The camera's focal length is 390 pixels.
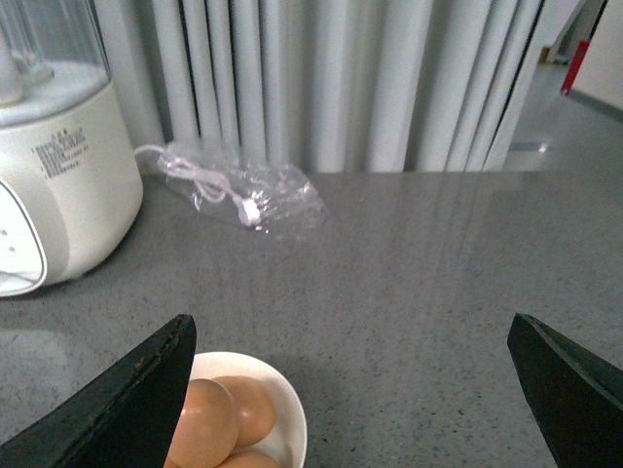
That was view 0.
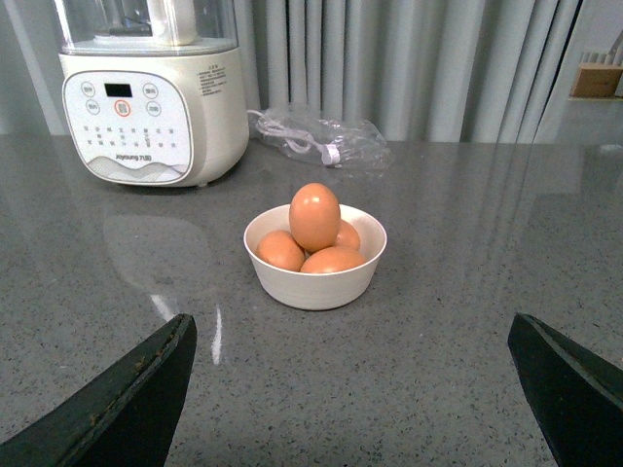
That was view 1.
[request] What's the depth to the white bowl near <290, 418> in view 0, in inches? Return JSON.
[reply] {"result_in": 9.4}
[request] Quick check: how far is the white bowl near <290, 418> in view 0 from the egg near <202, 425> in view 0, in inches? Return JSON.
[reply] {"result_in": 2.5}
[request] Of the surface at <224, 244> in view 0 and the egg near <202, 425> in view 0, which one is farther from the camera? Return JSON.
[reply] {"result": "surface at <224, 244> in view 0"}
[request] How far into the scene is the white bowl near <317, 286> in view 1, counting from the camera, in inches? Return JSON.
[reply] {"result_in": 11.0}
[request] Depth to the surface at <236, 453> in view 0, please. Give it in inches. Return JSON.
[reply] {"result_in": 8.7}
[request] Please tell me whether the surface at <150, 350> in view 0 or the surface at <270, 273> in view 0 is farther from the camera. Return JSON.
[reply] {"result": "surface at <270, 273> in view 0"}
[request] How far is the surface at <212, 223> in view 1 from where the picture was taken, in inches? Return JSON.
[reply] {"result_in": 16.9}
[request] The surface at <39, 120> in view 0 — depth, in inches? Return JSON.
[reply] {"result_in": 11.6}
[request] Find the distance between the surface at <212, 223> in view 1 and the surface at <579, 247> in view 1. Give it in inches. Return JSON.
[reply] {"result_in": 15.2}
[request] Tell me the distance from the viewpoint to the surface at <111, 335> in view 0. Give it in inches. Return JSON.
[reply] {"result_in": 13.1}
